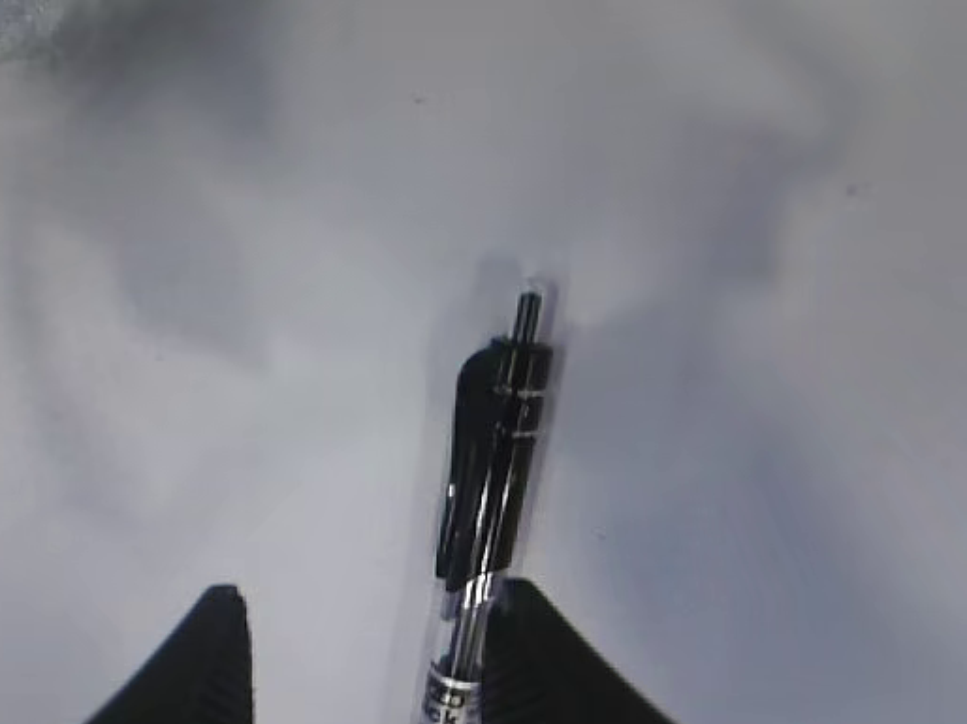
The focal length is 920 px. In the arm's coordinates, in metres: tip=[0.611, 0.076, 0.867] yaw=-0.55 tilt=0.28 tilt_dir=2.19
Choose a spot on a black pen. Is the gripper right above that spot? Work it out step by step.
Black pen: at (505, 377)
Spot straight below the gripper: (440, 440)
Gap right in the image ≈ 0.013 m
Gap up in the image ≈ 0.016 m
Image right, in the arm's axes = (cos(yaw), sin(yaw)) = (cos(-0.55), sin(-0.55)) = (0.853, -0.523)
Image up, in the arm's axes = (-sin(yaw), cos(yaw)) = (0.523, 0.853)
Move = gap right × image right + gap up × image up = 0.013 × (0.853, -0.523) + 0.016 × (0.523, 0.853) = (0.019, 0.007) m
New position = tip + move = (0.611, 0.076) + (0.019, 0.007) = (0.630, 0.083) m
Length of the move = √(0.019² + 0.007²) = 0.02025 m
Lined up (within 0.02 m)? 0.02025 ≥ 0.02, so no
